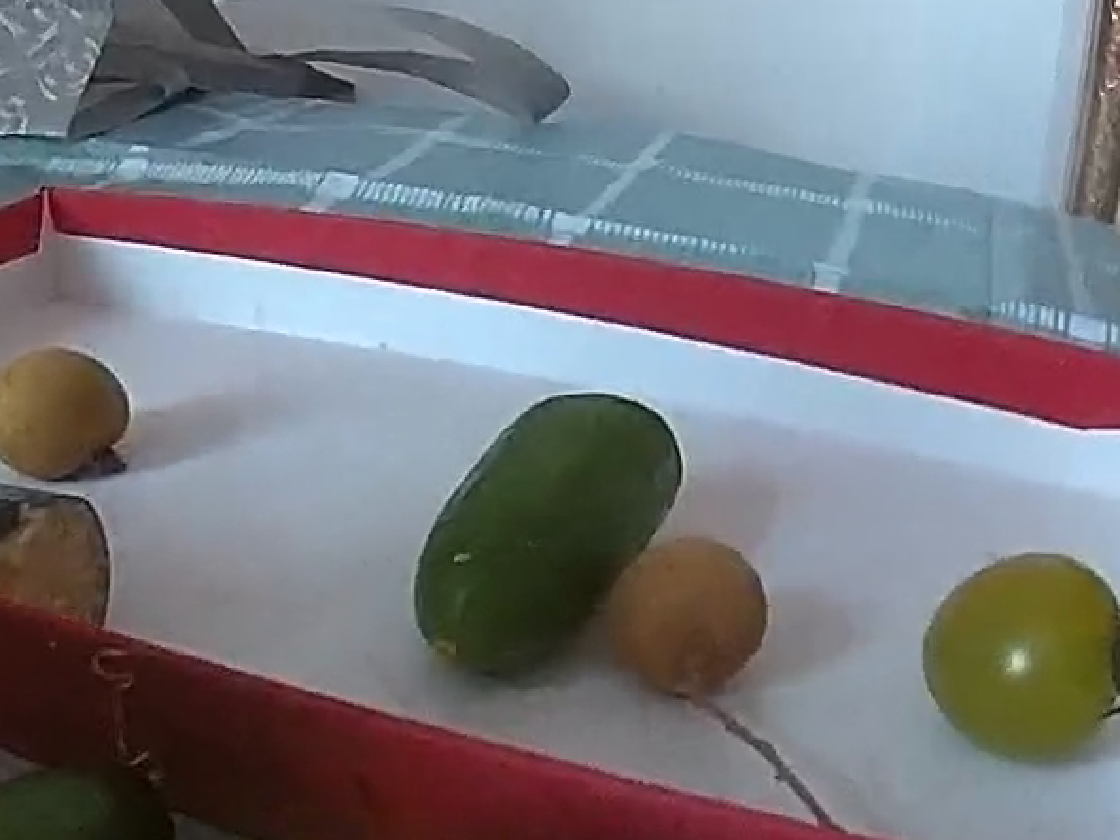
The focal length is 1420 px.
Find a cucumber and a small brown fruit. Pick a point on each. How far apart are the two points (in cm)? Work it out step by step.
Cucumber: pixel (570, 498), depth ≈ 24.4 cm
Small brown fruit: pixel (685, 610), depth ≈ 22.9 cm
Gap across the image ≈ 2.6 cm
Depth gap = 24.4 - 22.9 = 1.5 cm
Straight-line distance = sqrt(gap across the image^2 + depth gap^2) = sqrt(2.6^2 + 1.5^2) = 3.0 cm
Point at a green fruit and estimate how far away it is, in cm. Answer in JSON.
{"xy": [1032, 651], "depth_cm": 20.6}
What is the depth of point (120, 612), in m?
0.258
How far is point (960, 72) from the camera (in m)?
0.682
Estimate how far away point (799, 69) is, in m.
0.717
